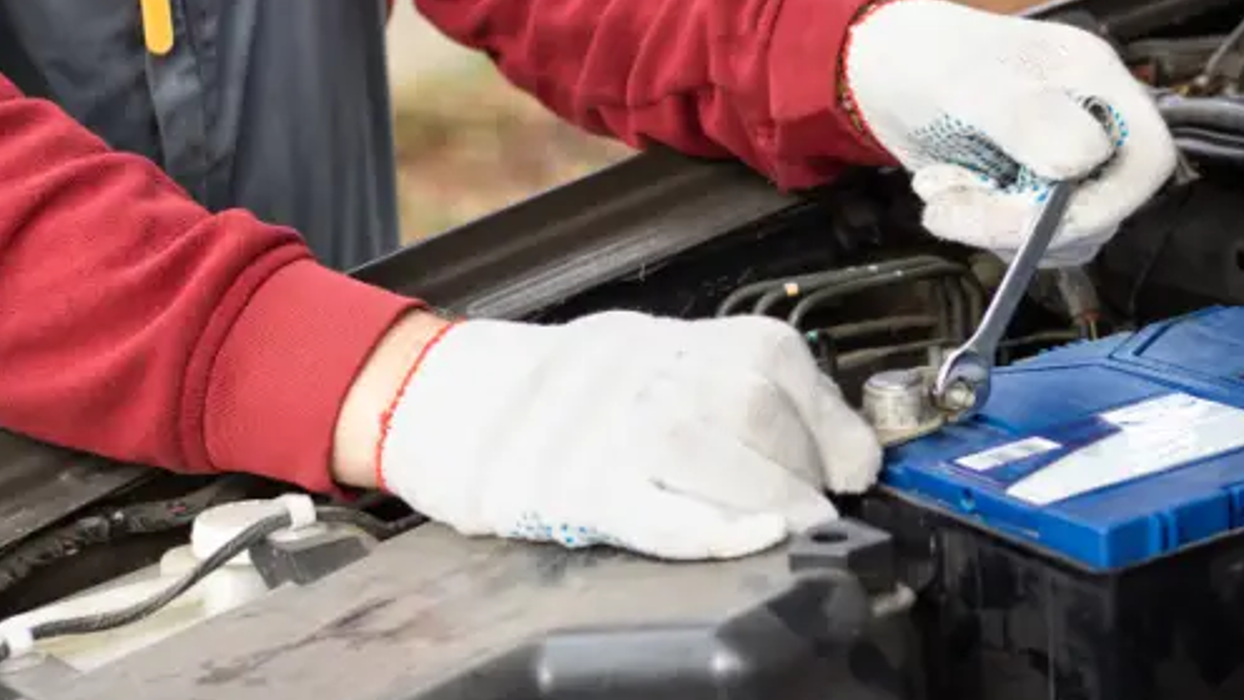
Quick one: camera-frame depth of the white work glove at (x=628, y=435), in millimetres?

1193 millimetres

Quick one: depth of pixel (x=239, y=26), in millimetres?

1533 millimetres

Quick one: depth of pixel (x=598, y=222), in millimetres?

1489 millimetres

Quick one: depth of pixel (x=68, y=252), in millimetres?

1282 millimetres

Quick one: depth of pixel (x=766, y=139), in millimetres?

1492 millimetres

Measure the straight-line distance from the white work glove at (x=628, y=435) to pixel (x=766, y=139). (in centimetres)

32.3 centimetres

